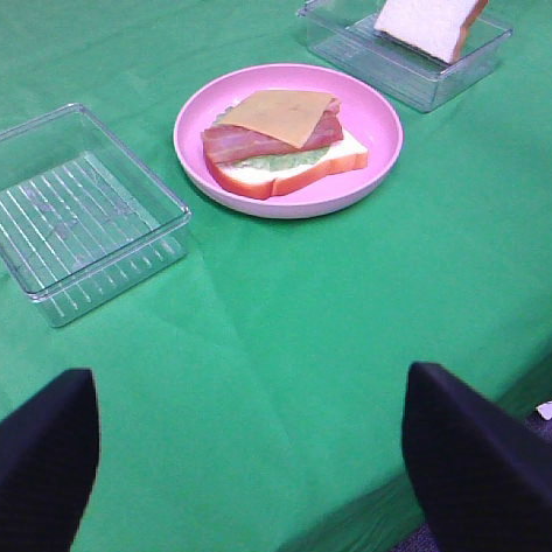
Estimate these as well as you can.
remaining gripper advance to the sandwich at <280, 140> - 418 millimetres.
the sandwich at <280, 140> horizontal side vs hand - Right.
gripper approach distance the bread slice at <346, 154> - 416 millimetres.
